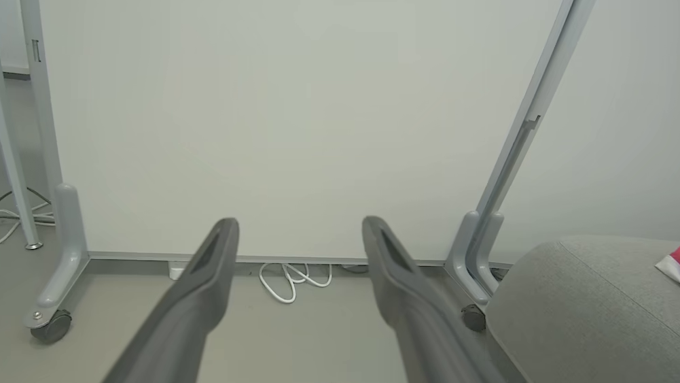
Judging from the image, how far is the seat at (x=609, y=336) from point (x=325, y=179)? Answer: approx. 0.547 m
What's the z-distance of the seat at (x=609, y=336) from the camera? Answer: approx. 0.471 m
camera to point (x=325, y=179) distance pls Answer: approx. 0.754 m
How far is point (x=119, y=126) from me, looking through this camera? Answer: approx. 0.598 m
